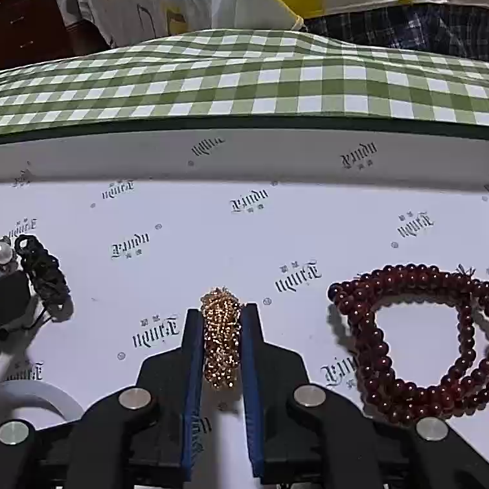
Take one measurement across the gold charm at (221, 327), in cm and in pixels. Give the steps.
True size ≈ 3.3 cm
Edge pixels: (221, 288), (221, 389)
Size in pixels = 389 - 288 = 101 px
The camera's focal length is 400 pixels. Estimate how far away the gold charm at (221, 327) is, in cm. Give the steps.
Depth = focal length × true size / size in pixels = 400 × 3.3 / 101 = 13.1 cm
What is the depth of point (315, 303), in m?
0.14
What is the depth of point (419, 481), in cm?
5.4
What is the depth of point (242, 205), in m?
0.18
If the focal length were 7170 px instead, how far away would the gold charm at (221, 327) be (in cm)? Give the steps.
Depth = focal length × true size / size in pixels = 7170 × 3.3 / 101 = 234.3 cm
